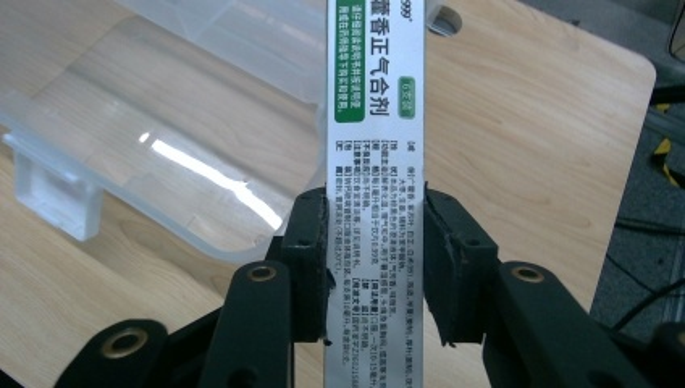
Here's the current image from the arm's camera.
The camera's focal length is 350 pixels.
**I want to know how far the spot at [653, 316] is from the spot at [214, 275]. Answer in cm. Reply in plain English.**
The real-world distance between the spot at [653, 316] and the spot at [214, 275] is approximately 112.6 centimeters.

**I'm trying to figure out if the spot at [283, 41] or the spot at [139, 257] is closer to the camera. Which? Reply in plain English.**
In the comparison between the spot at [283, 41] and the spot at [139, 257], the closer to the camera is the spot at [139, 257].

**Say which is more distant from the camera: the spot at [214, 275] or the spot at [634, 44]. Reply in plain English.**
As for the spot at [214, 275] and the spot at [634, 44], the farther away is the spot at [634, 44].

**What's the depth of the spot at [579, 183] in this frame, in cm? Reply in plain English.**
The distance from the camera to the spot at [579, 183] is 34.9 centimeters.

